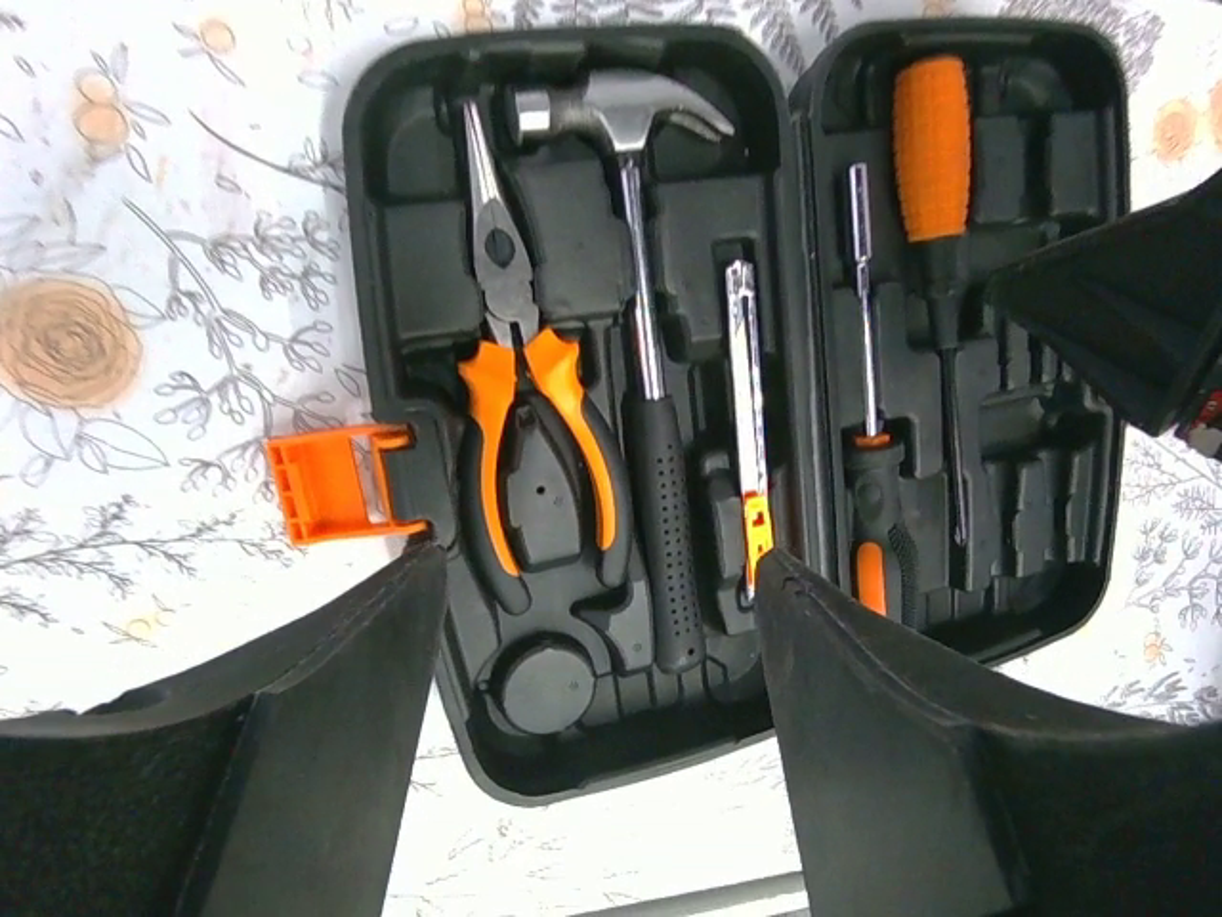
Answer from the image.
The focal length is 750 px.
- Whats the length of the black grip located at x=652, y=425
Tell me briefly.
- Estimated 4.0 inches.
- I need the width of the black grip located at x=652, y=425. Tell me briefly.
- My estimate is 0.7 inches.
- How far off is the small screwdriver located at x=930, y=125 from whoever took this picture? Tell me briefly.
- 10.5 inches, roughly.
